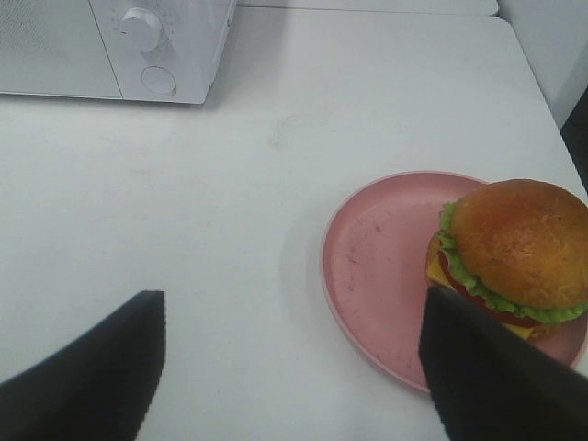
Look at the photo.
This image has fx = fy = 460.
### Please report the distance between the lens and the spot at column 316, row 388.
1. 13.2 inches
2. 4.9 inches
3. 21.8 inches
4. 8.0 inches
1.

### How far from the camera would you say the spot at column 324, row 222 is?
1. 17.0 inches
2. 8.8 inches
1.

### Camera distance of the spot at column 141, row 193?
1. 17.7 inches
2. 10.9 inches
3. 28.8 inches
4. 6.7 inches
1.

